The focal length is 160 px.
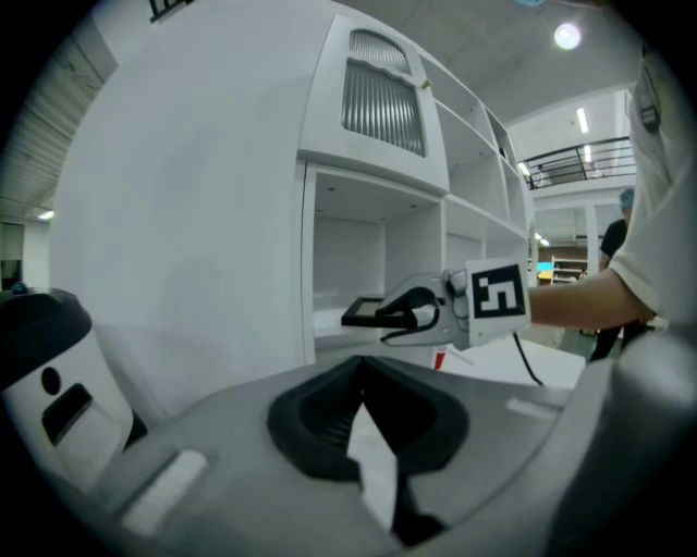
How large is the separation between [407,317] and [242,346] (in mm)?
299

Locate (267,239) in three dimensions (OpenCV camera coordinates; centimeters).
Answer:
(-13.2, -5.7, 23.0)

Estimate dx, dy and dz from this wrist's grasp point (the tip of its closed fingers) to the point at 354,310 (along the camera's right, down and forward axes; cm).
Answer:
(-0.7, 0.9, 19.1)

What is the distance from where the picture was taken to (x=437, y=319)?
19.8 cm

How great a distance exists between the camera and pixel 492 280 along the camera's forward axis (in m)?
0.14

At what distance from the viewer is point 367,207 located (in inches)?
15.72

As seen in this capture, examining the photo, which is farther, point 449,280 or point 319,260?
point 319,260

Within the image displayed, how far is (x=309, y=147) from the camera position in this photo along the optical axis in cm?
20.3

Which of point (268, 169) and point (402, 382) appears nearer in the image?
point (402, 382)

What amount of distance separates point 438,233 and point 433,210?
58mm

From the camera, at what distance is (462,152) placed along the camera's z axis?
54.5 centimetres

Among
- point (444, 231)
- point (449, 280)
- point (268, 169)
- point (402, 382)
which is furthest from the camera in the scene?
point (444, 231)

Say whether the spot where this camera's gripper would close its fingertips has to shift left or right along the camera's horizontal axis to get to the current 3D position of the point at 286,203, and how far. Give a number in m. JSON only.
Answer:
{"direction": "left", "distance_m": 0.108}

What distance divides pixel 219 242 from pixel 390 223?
1.542ft

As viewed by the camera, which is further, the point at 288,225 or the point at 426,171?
the point at 426,171

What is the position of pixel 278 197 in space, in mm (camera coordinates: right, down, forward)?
(-114, -121, 220)

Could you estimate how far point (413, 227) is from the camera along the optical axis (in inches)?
16.89

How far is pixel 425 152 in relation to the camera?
297 millimetres

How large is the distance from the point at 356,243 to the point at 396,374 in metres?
0.49

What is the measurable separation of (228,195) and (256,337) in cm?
25.2

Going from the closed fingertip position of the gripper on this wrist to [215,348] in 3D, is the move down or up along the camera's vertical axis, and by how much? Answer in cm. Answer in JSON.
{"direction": "down", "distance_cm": 9.8}

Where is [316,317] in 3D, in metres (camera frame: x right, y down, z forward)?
(-0.076, 0.080, 0.320)

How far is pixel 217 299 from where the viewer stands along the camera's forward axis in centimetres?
25.0

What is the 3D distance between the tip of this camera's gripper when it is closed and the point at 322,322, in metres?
0.19

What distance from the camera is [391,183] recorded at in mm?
282

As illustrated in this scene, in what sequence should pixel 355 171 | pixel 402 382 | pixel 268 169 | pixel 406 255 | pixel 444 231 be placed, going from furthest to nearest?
pixel 406 255, pixel 444 231, pixel 355 171, pixel 268 169, pixel 402 382

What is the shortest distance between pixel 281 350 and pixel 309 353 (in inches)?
1.93
